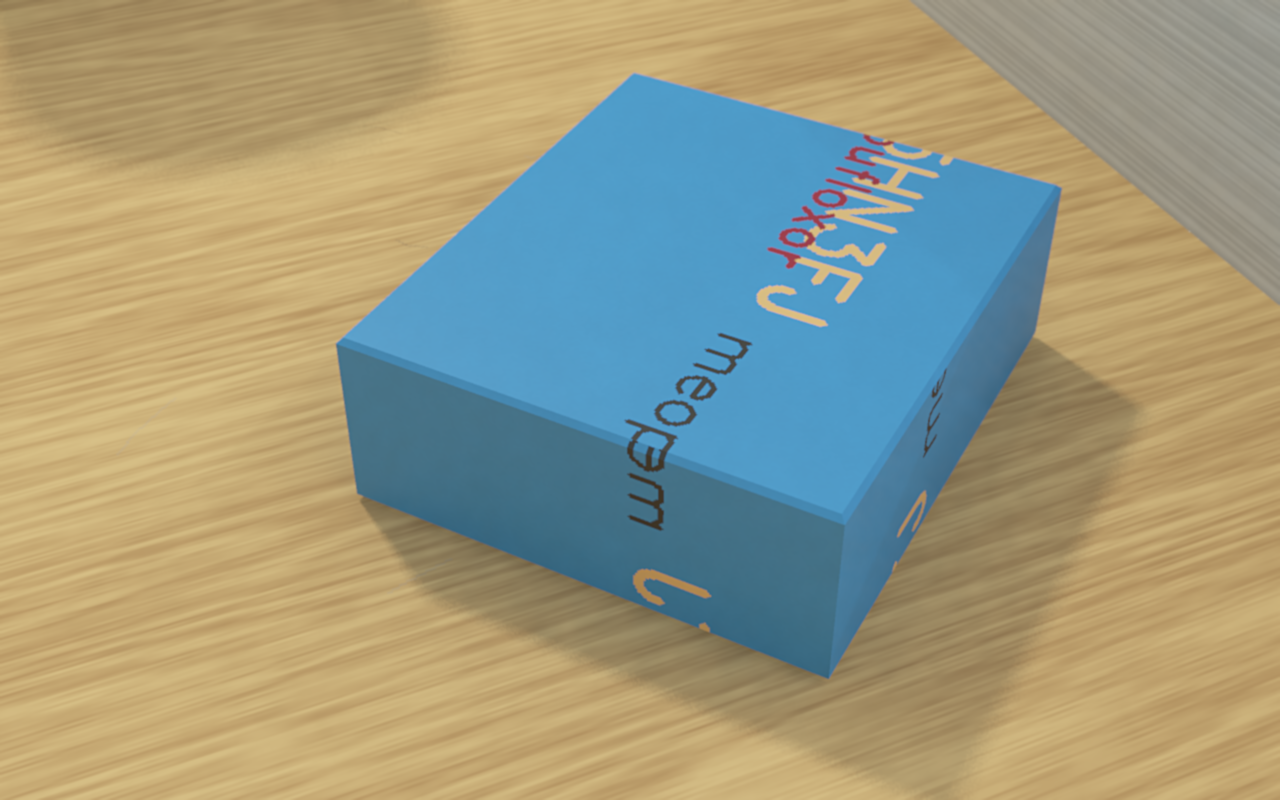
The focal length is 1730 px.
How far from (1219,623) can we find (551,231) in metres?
0.107

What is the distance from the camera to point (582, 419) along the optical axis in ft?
0.716

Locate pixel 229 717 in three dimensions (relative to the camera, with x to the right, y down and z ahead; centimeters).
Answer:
(-5.2, 4.0, 21.8)

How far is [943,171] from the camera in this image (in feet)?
0.863

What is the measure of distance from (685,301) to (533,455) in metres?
0.032

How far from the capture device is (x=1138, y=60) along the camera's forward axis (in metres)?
0.303

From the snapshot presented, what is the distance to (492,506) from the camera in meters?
0.235

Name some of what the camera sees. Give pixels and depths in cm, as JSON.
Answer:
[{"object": "box", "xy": [705, 360], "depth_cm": 22.7}]

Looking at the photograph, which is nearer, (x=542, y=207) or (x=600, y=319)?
(x=600, y=319)

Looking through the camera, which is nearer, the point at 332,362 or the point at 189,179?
the point at 332,362

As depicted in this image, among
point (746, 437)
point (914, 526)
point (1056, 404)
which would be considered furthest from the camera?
point (1056, 404)

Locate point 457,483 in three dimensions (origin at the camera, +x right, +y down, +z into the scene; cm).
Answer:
(-2.5, 1.1, 23.6)

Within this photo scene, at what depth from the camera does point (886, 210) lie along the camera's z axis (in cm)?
25.5

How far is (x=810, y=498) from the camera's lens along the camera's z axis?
0.207m

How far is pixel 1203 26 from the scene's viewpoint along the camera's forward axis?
285 millimetres

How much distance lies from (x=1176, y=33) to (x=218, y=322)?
6.58 inches

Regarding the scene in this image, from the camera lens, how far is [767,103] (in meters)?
0.336
